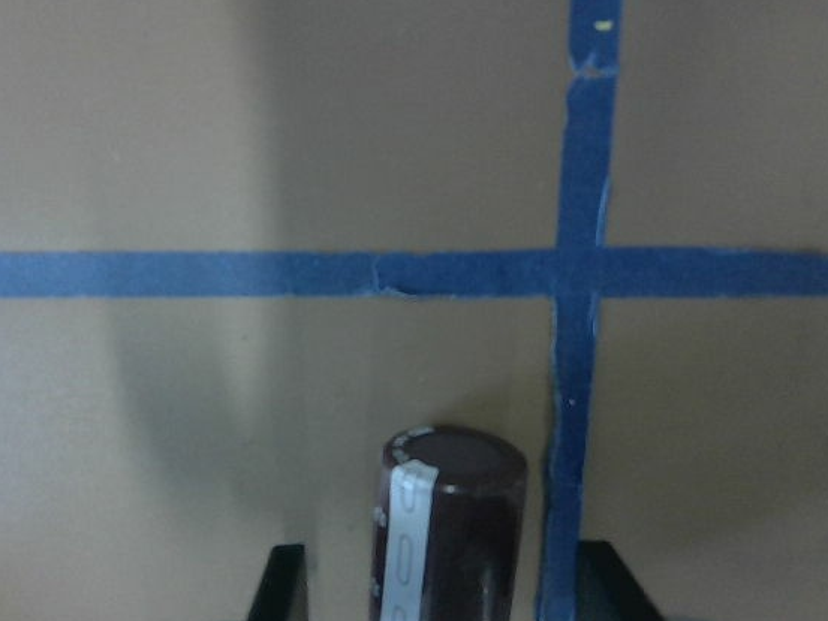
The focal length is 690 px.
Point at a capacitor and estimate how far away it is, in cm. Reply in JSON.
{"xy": [448, 514], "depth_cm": 13.1}
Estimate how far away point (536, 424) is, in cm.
15.5
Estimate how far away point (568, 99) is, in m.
0.137
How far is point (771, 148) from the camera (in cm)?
13.9
